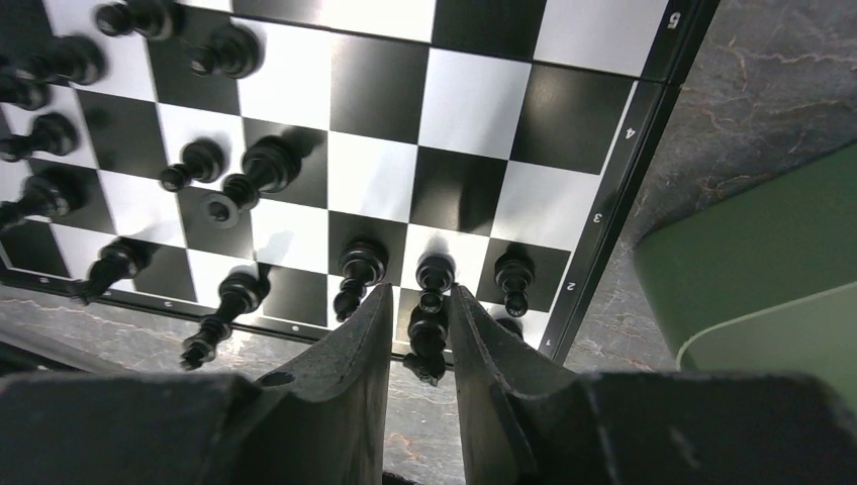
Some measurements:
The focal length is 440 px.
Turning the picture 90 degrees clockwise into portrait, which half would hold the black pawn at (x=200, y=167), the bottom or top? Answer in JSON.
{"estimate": "top"}
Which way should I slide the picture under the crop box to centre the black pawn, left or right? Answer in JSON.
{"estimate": "right"}
